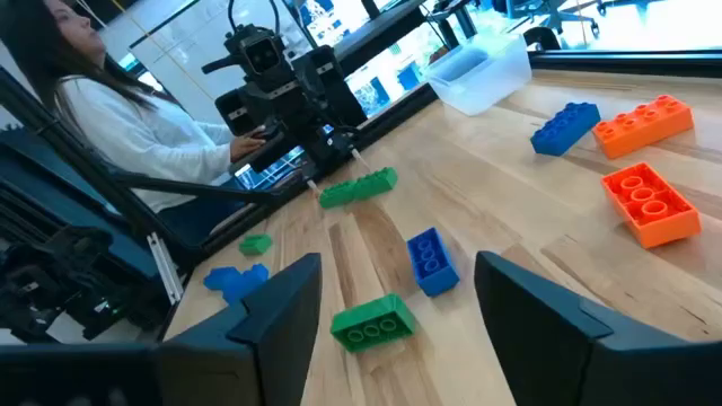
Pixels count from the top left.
(1) Do we move right or left to line up with the blue block at pixel (434,272)?
1. right 2. left
Solution: 1
(2) How do I reposition the tool tip sideways and up or down so it's aimed at the green block at pixel (375,323)?
1. left: 0.6 cm, then down: 14.0 cm 2. left: 0.6 cm, then up: 14.0 cm
Solution: 1
(3) Measure how far the blue block at pixel (434,272) sits above or below the gripper's centerline in the wrist view.
1. down: 10.8 cm 2. up: 10.8 cm
Solution: 1
